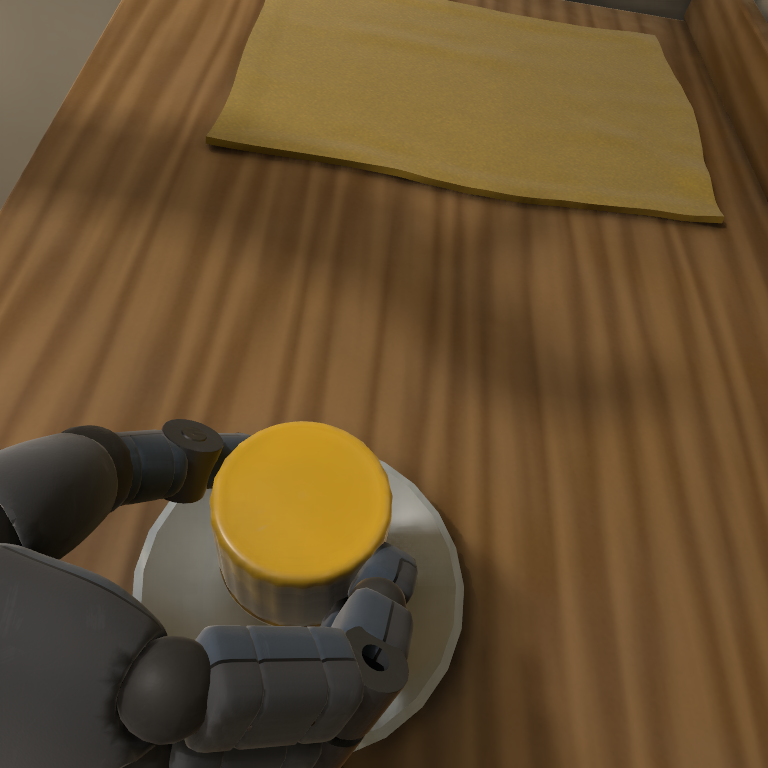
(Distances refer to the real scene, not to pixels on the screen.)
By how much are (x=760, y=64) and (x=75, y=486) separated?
0.498 meters

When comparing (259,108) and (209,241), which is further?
(259,108)

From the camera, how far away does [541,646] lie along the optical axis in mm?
250

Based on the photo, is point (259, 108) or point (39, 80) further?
point (39, 80)

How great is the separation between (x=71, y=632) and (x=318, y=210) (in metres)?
0.287

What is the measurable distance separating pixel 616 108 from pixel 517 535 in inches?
13.06

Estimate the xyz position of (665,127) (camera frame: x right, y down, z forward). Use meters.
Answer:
(0.187, -0.170, 0.468)

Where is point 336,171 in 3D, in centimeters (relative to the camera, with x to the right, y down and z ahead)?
(-2.7, -12.0, 39.6)

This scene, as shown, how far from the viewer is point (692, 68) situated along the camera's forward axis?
53.3 cm

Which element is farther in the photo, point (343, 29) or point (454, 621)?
point (343, 29)

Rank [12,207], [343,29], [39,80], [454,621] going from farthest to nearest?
1. [39,80]
2. [343,29]
3. [12,207]
4. [454,621]

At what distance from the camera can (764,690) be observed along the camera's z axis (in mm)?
252

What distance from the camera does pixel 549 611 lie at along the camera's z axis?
258 millimetres

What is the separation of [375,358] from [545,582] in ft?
0.395

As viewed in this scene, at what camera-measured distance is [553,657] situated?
0.815 ft

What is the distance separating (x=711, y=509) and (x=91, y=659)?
0.256 meters

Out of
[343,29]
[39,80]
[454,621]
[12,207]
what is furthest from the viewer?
[39,80]

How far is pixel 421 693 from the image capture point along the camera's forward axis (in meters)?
0.219

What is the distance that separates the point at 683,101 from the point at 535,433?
0.318 meters

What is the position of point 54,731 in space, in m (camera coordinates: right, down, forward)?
(-0.057, 0.060, 0.121)

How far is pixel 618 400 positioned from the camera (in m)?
0.324

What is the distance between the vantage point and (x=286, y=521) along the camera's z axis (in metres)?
0.183

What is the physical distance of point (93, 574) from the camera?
0.133 metres
